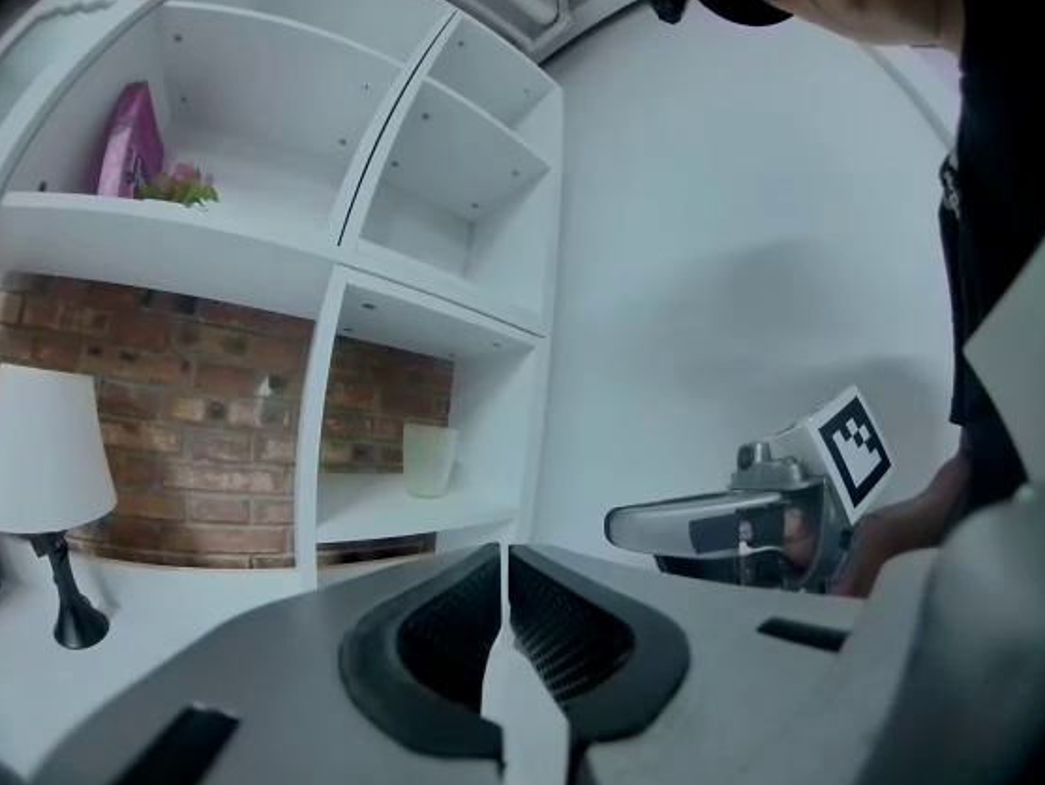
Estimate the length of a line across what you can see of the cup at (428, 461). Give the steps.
True size ≈ 6.7 cm
Endpoints: (404, 461), (454, 461)
Size in pixels = 454 − 404 = 50 px
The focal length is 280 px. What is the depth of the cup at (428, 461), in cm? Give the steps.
Distance = focal length × true size ÷ size in pixels = 280 × 6.7 ÷ 50 = 37.5 cm
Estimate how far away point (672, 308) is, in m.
0.432
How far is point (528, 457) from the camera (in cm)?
39.3
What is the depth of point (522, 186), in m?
0.457
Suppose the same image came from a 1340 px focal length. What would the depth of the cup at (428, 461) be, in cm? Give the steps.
Distance = focal length × true size ÷ size in pixels = 1340 × 6.7 ÷ 50 = 179.6 cm
